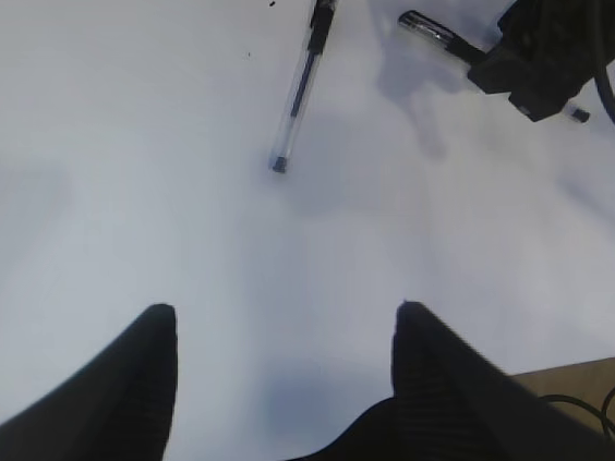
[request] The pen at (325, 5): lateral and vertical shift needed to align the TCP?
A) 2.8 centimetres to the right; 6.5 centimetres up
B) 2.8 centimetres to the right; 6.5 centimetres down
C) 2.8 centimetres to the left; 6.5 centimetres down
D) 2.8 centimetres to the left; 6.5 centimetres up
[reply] A
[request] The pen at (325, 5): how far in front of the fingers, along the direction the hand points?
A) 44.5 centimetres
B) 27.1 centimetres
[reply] B
